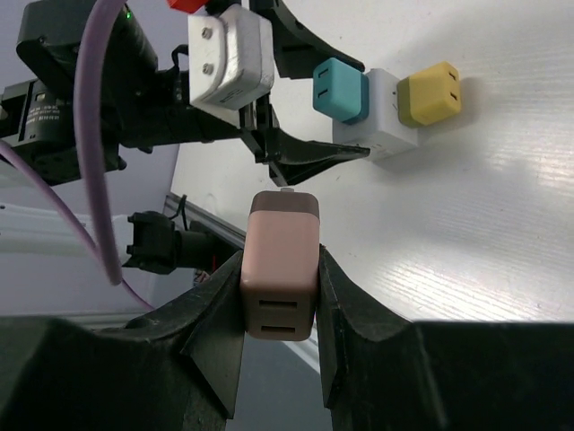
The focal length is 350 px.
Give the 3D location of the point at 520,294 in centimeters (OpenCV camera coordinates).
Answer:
(16.0, 5.7, 24.6)

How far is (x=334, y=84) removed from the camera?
0.908 ft

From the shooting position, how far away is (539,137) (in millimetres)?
249

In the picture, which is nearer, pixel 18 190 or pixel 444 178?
pixel 444 178

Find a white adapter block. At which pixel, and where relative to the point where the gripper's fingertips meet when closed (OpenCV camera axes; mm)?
[387, 125], offset (85, -93, 148)

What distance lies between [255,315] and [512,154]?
0.853 feet

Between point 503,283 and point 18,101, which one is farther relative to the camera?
point 18,101

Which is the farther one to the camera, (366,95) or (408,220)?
(408,220)

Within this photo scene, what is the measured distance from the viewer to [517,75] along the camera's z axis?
0.873 feet

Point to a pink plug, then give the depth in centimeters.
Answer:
(280,278), 11.3 centimeters

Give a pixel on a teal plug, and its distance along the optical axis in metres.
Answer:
(341, 91), 0.280 metres

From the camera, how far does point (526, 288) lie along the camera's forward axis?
9.61 inches

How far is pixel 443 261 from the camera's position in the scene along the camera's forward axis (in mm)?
295

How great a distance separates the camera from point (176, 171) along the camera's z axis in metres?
0.841

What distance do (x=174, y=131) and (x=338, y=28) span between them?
278 millimetres

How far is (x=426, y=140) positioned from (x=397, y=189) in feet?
0.170

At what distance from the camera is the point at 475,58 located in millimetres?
294

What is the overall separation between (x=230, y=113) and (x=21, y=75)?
0.659 metres

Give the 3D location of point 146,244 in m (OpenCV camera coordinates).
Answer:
(-0.218, 0.046, 0.517)

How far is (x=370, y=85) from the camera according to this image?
0.991 ft
